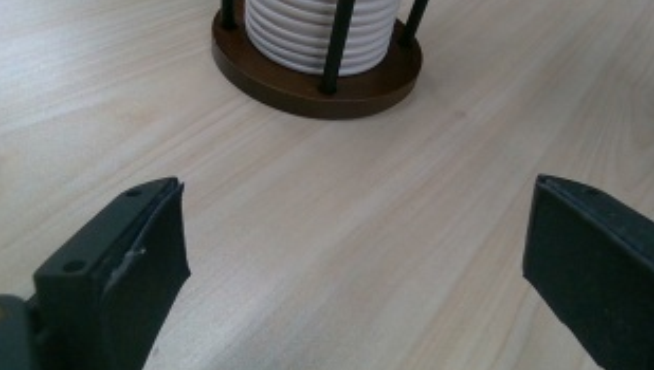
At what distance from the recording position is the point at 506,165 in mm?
212

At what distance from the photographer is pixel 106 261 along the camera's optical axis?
0.064m

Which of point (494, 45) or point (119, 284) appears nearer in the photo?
point (119, 284)

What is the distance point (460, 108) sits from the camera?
0.772 ft

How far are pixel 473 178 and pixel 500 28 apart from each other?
0.157m

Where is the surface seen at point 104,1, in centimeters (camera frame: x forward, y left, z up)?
(23.6, 11.8, 9.8)

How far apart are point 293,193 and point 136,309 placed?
0.348 ft

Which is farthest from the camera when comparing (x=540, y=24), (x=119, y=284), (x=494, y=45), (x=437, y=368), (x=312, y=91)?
(x=540, y=24)

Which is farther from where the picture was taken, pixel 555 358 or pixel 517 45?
pixel 517 45

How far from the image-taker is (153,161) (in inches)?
6.73

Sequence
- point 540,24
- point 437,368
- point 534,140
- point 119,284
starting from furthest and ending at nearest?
point 540,24 > point 534,140 > point 437,368 > point 119,284

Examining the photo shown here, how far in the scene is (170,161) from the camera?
0.173 meters

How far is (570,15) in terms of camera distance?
34.7cm

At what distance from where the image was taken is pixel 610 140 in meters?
0.244

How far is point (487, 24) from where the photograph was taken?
0.309 m

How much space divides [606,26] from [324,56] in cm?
26.6

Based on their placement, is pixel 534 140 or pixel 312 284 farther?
pixel 534 140

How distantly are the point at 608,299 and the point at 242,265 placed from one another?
0.106 m

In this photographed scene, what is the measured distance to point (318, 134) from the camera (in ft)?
0.657

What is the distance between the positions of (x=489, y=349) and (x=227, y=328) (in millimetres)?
83

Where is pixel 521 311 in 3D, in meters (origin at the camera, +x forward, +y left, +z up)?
(0.161, -0.067, -0.044)

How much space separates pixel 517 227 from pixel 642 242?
0.122 meters

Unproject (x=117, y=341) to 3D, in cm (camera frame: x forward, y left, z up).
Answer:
(6.5, 3.0, -2.2)
